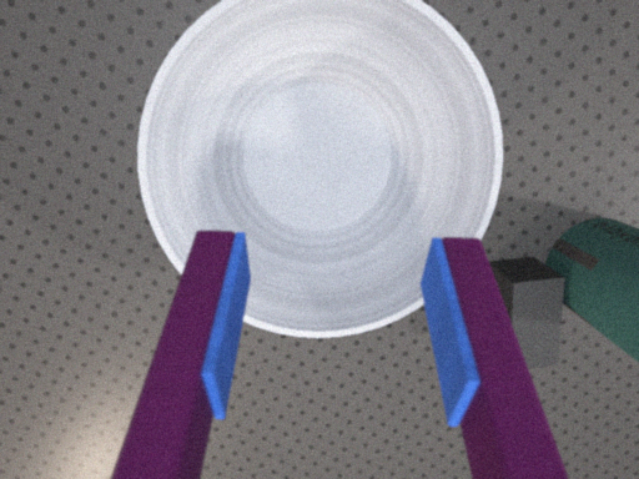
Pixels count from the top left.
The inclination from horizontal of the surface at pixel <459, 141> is 58 degrees.
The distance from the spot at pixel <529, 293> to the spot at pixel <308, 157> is 12.9 centimeters.
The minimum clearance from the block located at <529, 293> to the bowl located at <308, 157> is 4.4 centimeters.
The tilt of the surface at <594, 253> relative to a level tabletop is 90 degrees.
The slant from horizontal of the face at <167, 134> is 60 degrees.
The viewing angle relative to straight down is 18 degrees.
